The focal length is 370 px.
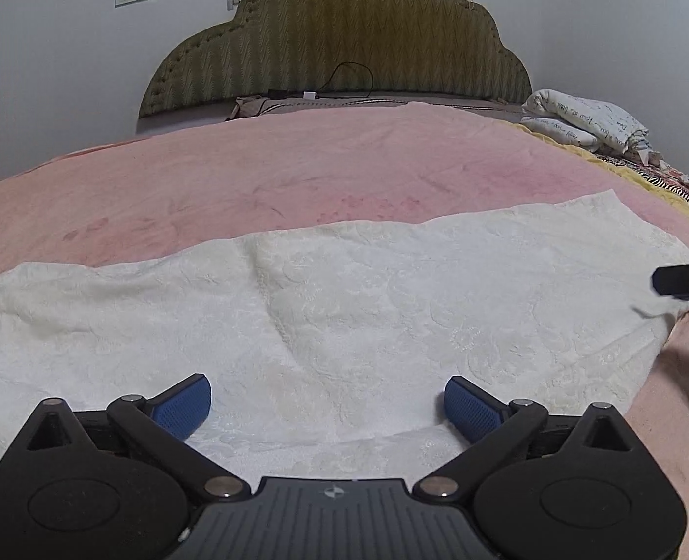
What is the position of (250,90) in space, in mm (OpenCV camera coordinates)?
(-356, -737, 1265)

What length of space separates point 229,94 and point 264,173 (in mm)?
1117

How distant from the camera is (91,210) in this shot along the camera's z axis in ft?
1.008

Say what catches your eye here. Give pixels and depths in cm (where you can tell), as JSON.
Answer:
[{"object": "pink bed cover", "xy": [289, 171], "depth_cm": 37.0}, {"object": "small emblem", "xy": [331, 492], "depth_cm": 6.0}, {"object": "folded white bedding", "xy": [582, 120], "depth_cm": 80.9}, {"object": "cream embossed-fabric pants", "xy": [337, 308]}]

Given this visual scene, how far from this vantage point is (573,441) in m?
0.069

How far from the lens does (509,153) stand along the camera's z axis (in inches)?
19.02

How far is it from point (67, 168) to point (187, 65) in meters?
0.973

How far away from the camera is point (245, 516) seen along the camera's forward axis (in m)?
0.051

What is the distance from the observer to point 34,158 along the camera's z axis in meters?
1.018

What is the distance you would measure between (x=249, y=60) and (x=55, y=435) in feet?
4.826

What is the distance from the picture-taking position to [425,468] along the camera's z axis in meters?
0.111

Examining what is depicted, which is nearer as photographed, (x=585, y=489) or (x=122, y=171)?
(x=585, y=489)

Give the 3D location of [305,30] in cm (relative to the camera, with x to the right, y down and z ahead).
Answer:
(-14.6, -100.1, 122.8)

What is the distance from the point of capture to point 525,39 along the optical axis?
169.6cm

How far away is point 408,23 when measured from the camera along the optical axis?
137.6 cm

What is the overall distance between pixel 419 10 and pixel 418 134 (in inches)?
53.93

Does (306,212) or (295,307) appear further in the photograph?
(306,212)

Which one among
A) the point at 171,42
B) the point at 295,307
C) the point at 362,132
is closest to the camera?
the point at 295,307
